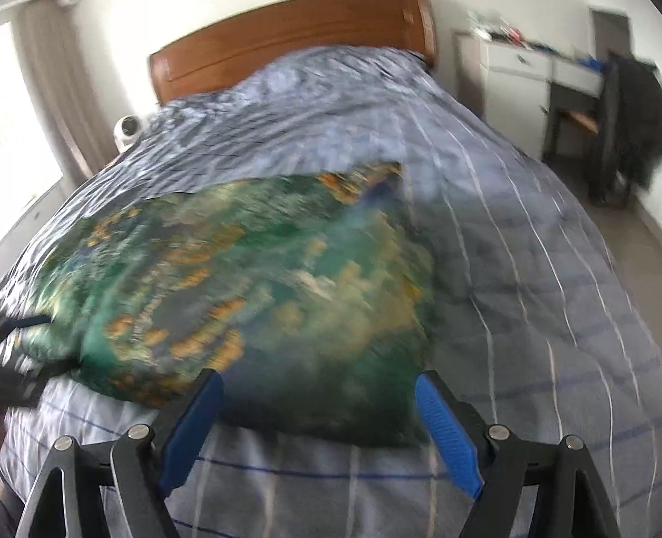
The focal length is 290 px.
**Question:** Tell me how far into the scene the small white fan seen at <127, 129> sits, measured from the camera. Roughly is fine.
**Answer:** 66 inches

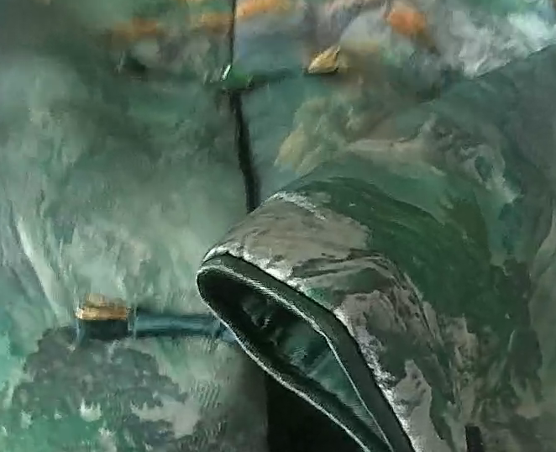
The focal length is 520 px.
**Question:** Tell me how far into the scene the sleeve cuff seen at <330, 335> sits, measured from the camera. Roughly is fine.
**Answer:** 3 inches

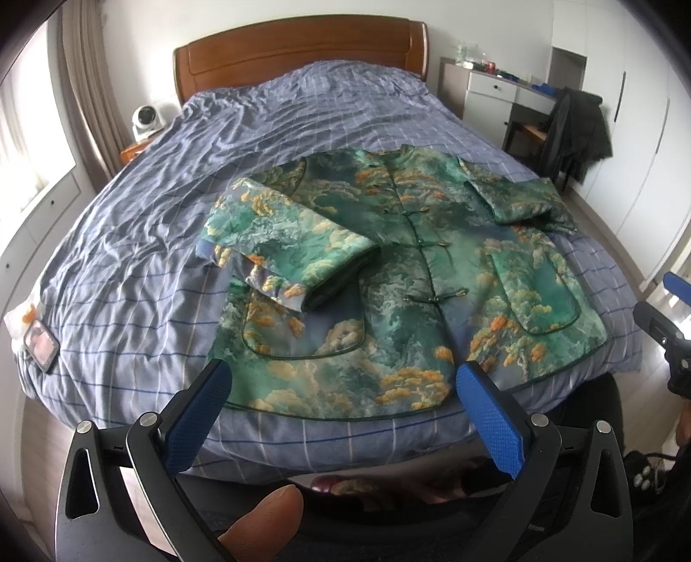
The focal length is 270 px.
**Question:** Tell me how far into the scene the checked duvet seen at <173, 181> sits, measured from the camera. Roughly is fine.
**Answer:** 23 inches

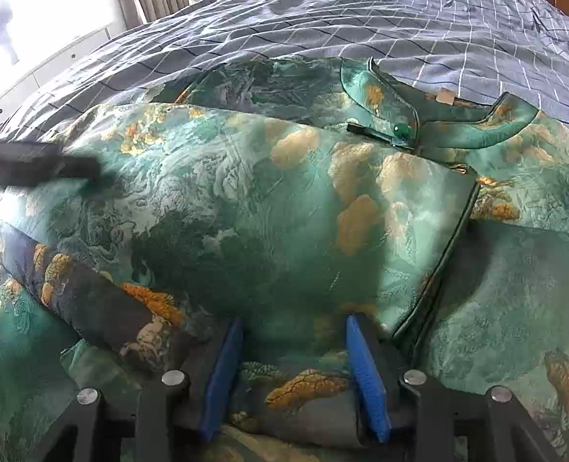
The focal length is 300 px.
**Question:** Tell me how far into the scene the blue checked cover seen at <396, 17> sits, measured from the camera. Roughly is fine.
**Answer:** 20 inches

